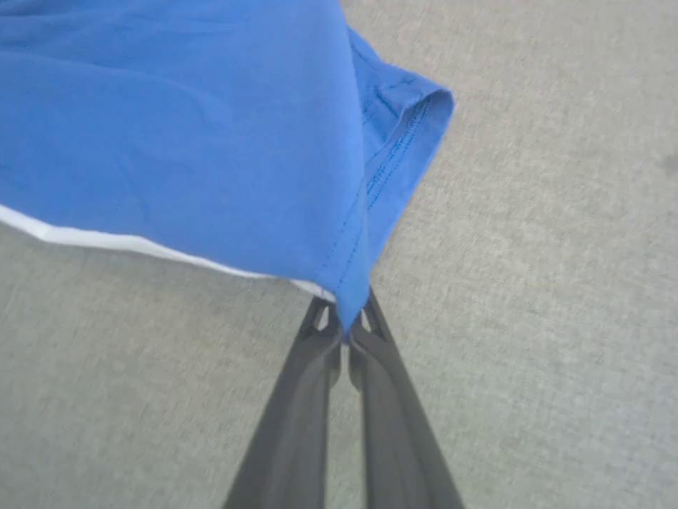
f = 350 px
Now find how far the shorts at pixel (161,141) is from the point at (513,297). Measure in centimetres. 17.9
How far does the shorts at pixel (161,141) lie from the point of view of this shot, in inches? 6.5
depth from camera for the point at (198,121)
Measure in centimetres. 16.7
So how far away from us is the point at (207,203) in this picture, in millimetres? 157
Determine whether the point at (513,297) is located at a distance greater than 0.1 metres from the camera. Yes.
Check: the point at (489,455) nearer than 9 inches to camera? Yes.
